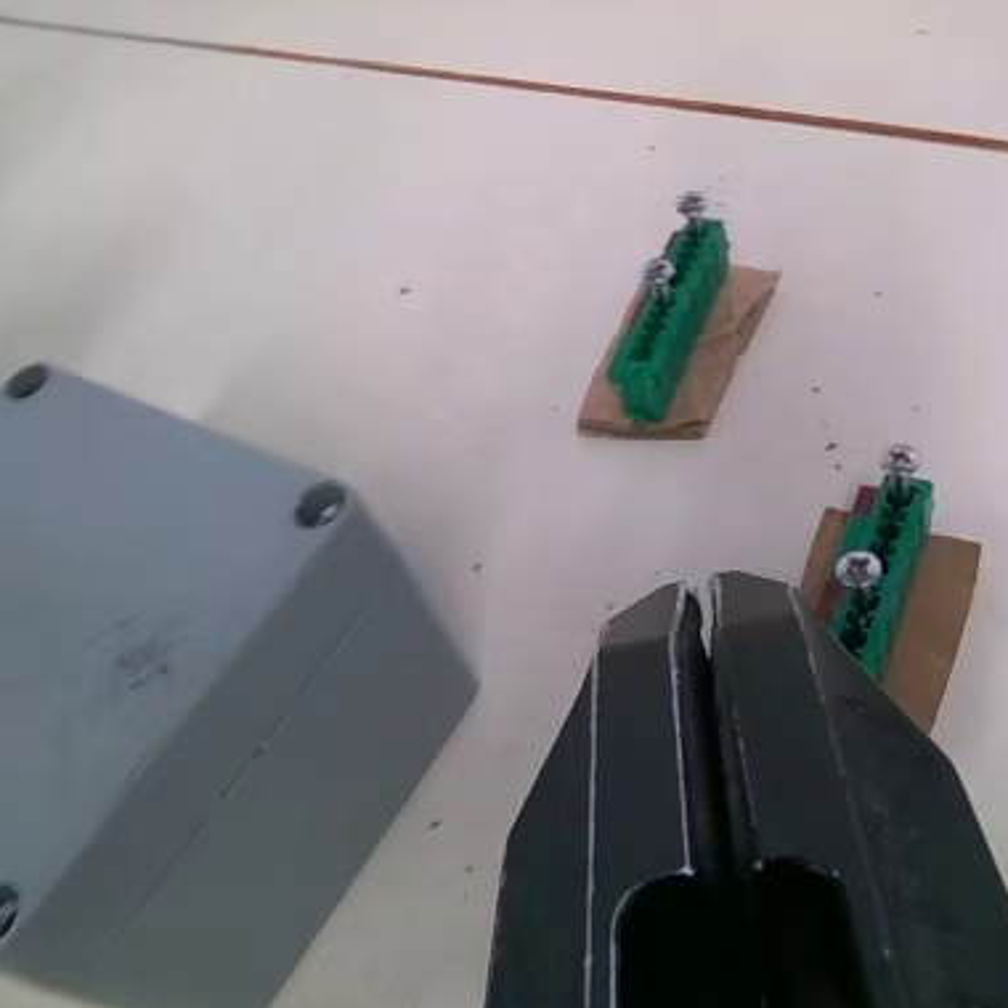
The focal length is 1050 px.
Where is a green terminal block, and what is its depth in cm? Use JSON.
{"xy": [661, 340], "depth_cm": 19.6}
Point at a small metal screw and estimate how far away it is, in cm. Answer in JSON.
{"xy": [319, 507], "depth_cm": 13.7}
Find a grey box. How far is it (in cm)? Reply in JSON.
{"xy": [123, 691], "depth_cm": 12.2}
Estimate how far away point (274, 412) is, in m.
0.21
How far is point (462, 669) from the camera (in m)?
0.17
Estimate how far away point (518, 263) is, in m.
0.23
